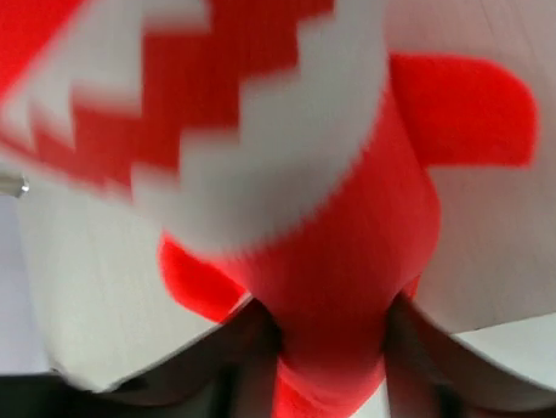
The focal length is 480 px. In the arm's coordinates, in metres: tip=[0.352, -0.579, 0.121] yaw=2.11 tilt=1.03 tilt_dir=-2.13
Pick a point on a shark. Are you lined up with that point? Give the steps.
Shark: at (333, 247)
Where the gripper would land if lowered vertically: (380, 287)
Error right in the picture ≈ 0.024 m, ignoring height (the point only appears left of the landing spot because of the viewpoint)
Error up in the picture ≈ 0.016 m
Picture right, in the arm's axes = (cos(yaw), sin(yaw)) = (cos(2.11), sin(2.11)) = (-0.513, 0.858)
Picture up, in the arm's axes = (-sin(yaw), cos(yaw)) = (-0.858, -0.513)
Move = error right * picture right + error up * picture up = 0.024 * (-0.513, 0.858) + 0.016 * (-0.858, -0.513) = (-0.026, 0.012) m
Target = tip + move = (0.352, -0.579) + (-0.026, 0.012) = (0.326, -0.567) m
Length of the move = sqrt((-0.026)^2 + 0.012^2) = 0.029 m
Lined up (within 0.02 m)? 0.029 >= 0.02, so no
